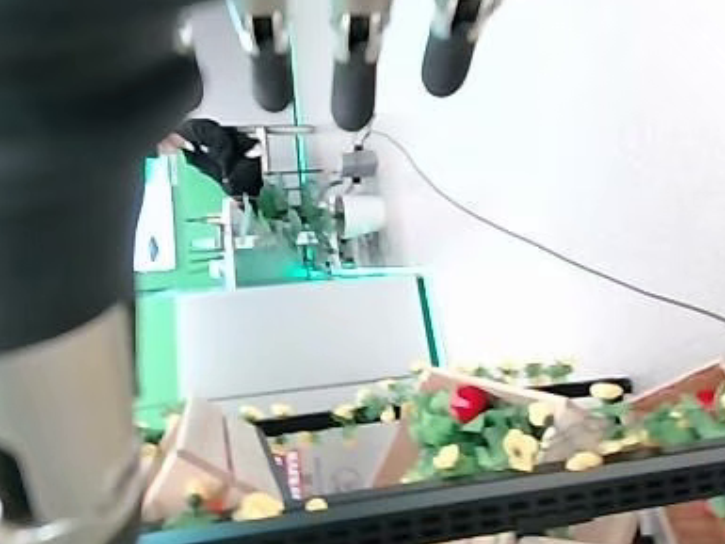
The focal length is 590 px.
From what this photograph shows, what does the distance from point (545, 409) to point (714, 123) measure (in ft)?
2.054

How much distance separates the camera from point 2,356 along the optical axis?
0.062 m

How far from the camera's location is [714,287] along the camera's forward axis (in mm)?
1097

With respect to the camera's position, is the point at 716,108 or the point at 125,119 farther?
the point at 716,108

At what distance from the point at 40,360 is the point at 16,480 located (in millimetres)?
20

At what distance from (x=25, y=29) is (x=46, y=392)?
0.139 feet

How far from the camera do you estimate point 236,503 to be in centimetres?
59.2

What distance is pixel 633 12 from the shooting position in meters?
1.239

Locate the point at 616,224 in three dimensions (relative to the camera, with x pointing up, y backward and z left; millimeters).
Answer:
(100, -1316, -510)

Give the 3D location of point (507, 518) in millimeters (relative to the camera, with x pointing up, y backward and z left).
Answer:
(-208, -543, -119)

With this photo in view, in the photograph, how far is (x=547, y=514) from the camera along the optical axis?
553mm

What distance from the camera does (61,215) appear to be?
0.057 m

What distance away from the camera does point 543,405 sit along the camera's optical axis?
2.557ft

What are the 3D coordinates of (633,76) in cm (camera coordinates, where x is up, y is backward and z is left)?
(38.5, -124.8, -52.0)

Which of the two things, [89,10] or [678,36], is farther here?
[678,36]

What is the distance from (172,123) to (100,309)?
0.024 metres

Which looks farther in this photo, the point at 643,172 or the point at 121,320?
the point at 643,172

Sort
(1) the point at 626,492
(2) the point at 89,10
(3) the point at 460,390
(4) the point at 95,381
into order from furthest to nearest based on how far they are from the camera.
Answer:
(3) the point at 460,390, (1) the point at 626,492, (4) the point at 95,381, (2) the point at 89,10

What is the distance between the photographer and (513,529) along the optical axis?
0.545 meters

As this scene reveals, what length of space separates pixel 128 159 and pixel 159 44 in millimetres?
12

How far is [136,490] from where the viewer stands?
0.089 meters

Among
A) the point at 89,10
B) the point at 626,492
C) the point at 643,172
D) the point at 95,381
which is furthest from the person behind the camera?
the point at 643,172

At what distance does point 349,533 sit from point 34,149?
498mm
